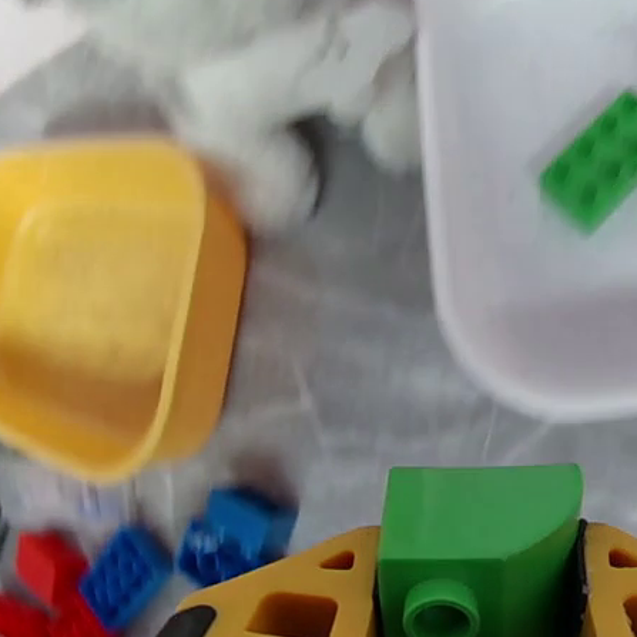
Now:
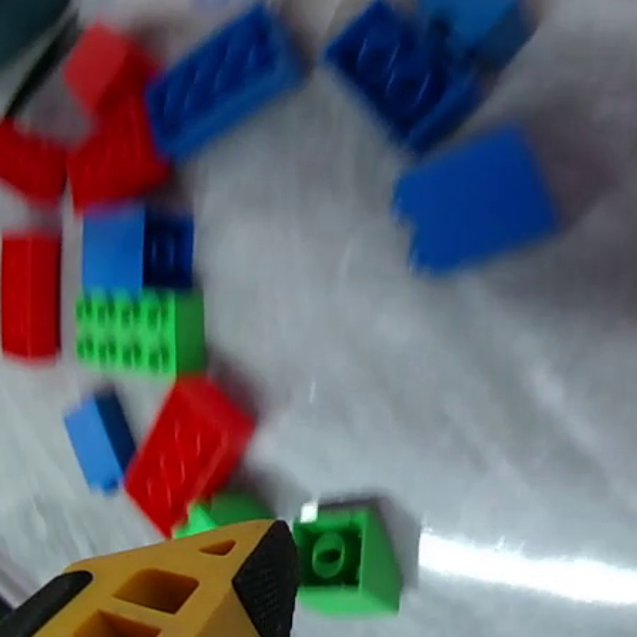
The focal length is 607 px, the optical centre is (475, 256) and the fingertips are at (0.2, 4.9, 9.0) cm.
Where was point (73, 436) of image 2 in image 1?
out of view
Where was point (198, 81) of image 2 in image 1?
[110, 582]
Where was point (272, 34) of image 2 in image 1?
[140, 550]
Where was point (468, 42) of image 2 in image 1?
[254, 554]
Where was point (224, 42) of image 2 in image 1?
[114, 555]
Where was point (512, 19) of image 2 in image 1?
[275, 527]
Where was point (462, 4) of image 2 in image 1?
[239, 532]
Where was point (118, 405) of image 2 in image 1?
out of view
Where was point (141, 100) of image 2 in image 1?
[79, 593]
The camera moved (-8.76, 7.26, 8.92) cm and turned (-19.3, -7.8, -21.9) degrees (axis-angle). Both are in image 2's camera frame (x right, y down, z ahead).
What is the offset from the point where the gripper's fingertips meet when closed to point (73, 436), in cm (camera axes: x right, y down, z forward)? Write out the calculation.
In image 1: out of view, so can't triangulate
Depth by eye ≈ 22.0 cm
Right of the camera ≈ -18.6 cm
Down from the camera ≈ 8.3 cm
From the fingertips = (right, down, depth) - fingertips = (-18.6, 8.3, 22.0) - (0.2, 4.9, 9.0) = (-18.8, 3.4, 13.0) cm
Is that point where the fingertips would close? no
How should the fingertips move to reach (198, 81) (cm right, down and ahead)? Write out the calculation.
In image 1: (110, 582)
Lens distortion: too large to triangulate
Depth by eye ≈ 20.3 cm
Right of the camera ≈ -10.4 cm
Down from the camera ≈ -6.6 cm
From the fingertips = (right, down, depth) - fingertips = (-10.4, -6.6, 20.3) - (0.2, 4.9, 9.0) = (-10.6, -11.5, 11.3) cm
Is that point where the fingertips would close? no
